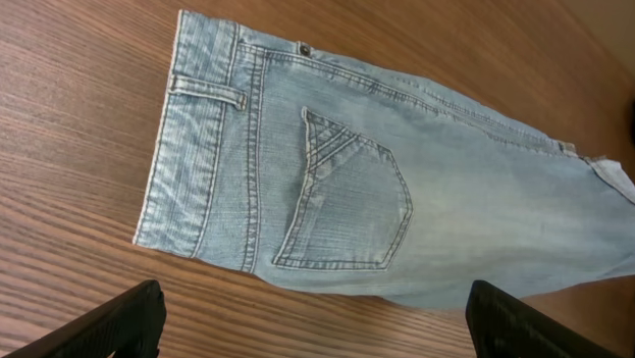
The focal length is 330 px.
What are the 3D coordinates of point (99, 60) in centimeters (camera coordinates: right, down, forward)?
(-15.9, -8.6, 24.0)

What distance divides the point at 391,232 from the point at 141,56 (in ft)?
0.869

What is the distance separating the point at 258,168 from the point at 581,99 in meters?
0.548

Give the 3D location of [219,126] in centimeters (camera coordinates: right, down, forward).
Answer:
(-7.9, -4.2, 26.6)

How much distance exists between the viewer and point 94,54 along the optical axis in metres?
0.239

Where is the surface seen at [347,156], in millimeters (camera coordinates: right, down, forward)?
(27, -21, 309)

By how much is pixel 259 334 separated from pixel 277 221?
9.7 cm

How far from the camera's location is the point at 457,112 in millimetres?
383

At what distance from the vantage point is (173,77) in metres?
0.257

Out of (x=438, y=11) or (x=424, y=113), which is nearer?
(x=424, y=113)

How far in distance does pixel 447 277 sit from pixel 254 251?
0.219 meters

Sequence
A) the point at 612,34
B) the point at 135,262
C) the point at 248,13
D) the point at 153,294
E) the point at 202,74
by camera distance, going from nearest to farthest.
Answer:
the point at 153,294 < the point at 135,262 < the point at 202,74 < the point at 248,13 < the point at 612,34

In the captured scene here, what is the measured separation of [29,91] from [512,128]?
0.493m

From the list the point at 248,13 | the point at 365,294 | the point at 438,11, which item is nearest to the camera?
the point at 248,13

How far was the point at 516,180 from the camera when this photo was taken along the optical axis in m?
0.404

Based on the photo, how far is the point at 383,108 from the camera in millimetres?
337

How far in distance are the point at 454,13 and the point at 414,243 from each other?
0.287 metres

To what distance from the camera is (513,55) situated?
1.483 feet

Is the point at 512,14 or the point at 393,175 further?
the point at 512,14

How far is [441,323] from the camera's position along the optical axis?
0.370 meters

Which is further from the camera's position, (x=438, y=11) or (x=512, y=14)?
(x=512, y=14)

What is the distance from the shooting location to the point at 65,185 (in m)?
0.227

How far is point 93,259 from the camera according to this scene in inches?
9.14
